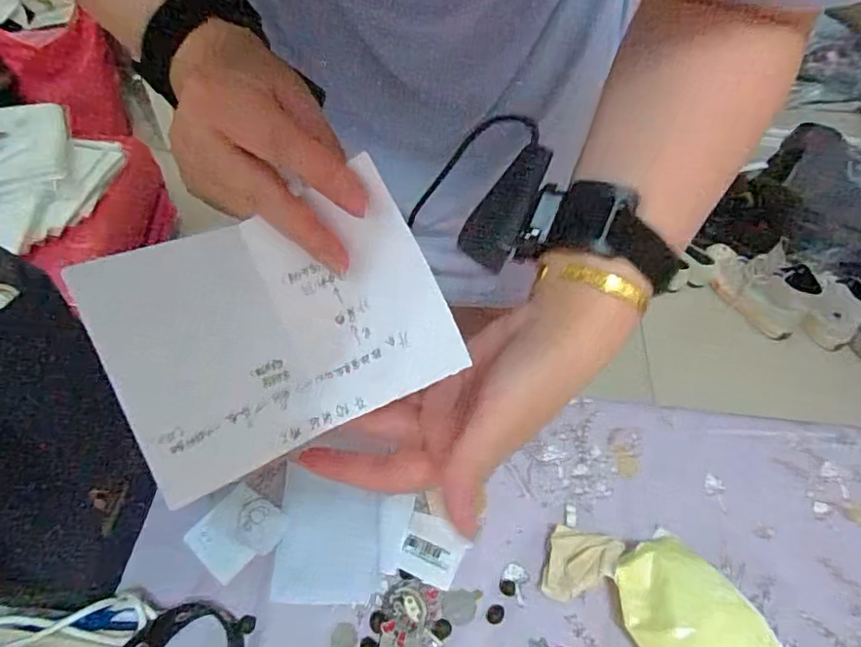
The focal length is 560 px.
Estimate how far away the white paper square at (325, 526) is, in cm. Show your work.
Edge pixels: (295, 464), (295, 604)
Actual size ≈ 10.8 cm
Size in pixels = 604 - 464 = 140 px
Depth = focal length * actual size / size in pixels = 560 * 10.8 / 140 = 43.2 cm
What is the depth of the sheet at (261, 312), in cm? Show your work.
Edge pixels: (113, 390), (421, 250)
Actual size ≈ 14.4 cm
Size in pixels = sqrt((421 - 113)^2 + (390 - 250)^2) = 338 px
Depth = focal length * actual size / size in pixels = 560 * 14.4 / 338 = 23.9 cm
